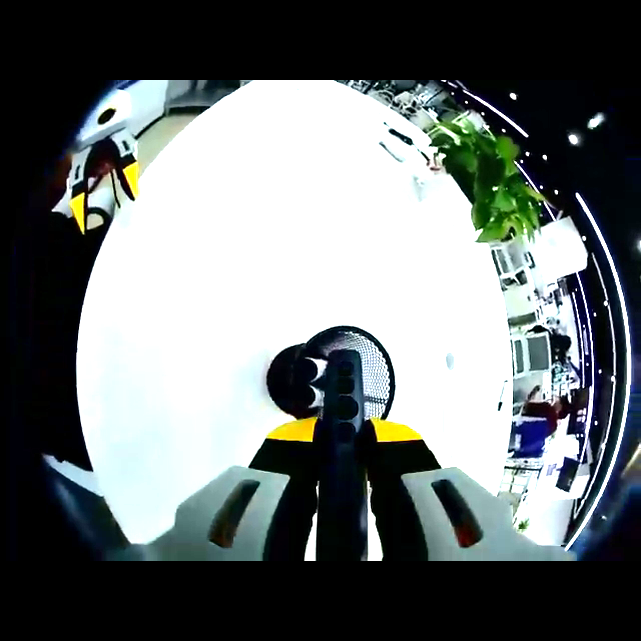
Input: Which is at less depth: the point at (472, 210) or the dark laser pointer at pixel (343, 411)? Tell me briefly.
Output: Should be the dark laser pointer at pixel (343, 411).
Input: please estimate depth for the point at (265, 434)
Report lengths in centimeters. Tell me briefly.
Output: The depth is 19.5 cm.
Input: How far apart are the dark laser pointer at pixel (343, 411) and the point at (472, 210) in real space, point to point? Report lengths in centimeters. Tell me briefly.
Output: Just about 49.9 cm.
